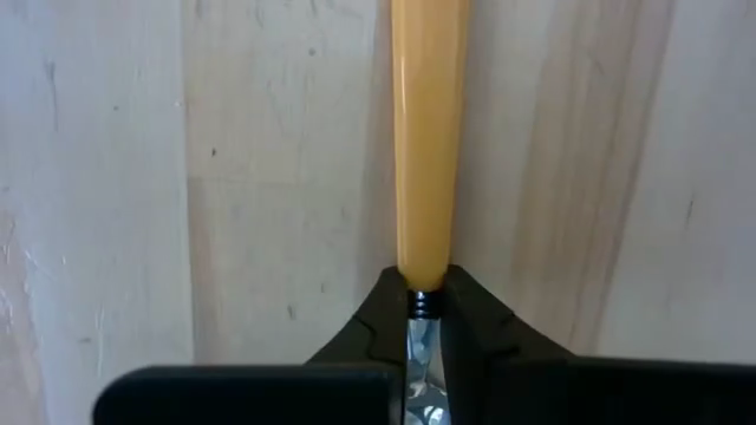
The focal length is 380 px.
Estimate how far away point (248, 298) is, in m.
0.107
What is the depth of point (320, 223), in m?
0.102
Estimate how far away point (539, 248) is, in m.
0.108
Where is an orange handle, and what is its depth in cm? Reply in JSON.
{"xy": [429, 21], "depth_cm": 8.4}
